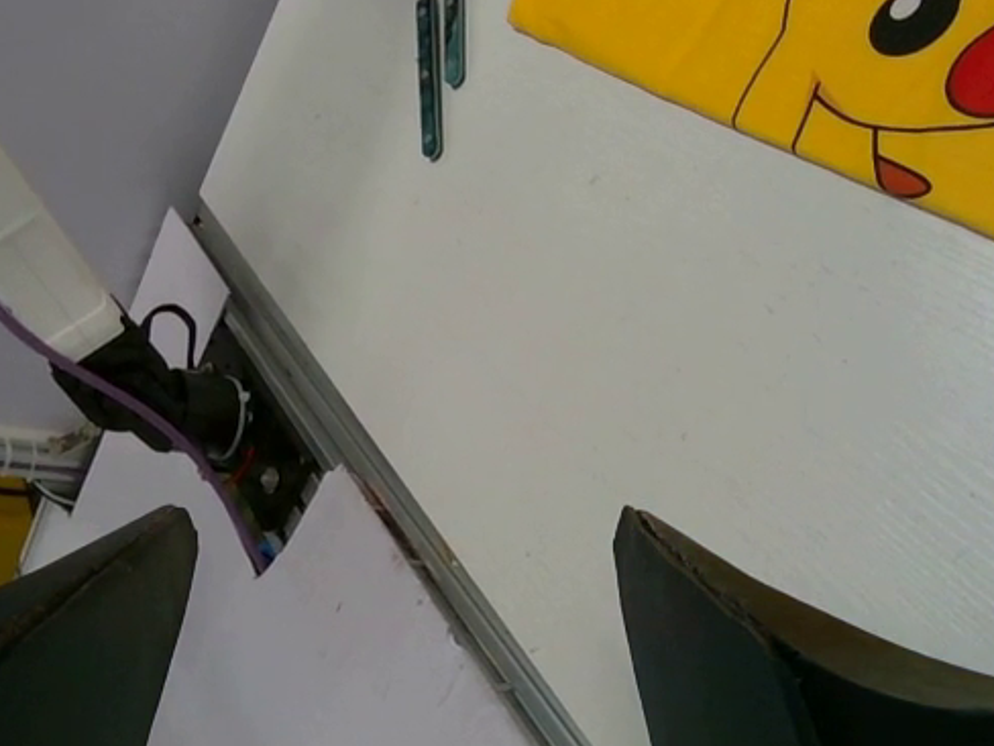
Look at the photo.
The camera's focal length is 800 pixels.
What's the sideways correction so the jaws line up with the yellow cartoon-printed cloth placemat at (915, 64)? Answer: 18.2 cm right
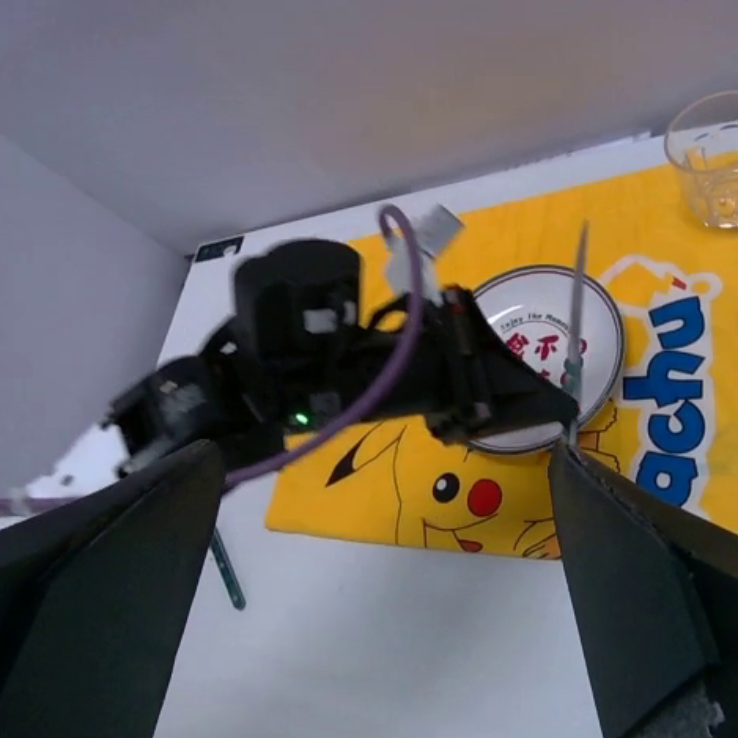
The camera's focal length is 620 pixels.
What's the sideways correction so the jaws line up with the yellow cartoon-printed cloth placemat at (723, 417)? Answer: 25.5 cm right
